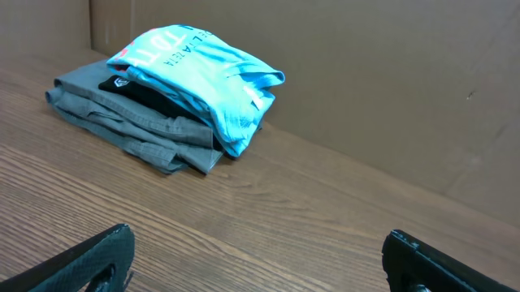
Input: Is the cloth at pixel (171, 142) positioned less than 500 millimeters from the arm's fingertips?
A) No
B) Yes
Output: B) Yes
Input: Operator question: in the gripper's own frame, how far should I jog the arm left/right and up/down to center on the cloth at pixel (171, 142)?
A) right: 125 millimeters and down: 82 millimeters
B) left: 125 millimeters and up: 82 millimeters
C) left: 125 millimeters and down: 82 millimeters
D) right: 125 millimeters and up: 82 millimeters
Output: C) left: 125 millimeters and down: 82 millimeters
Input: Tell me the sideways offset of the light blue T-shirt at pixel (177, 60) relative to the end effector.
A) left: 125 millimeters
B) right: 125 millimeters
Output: A) left: 125 millimeters
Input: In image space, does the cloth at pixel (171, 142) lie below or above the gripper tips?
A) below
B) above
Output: B) above
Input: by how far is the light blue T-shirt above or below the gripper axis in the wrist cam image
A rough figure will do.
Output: Up: 16 millimeters
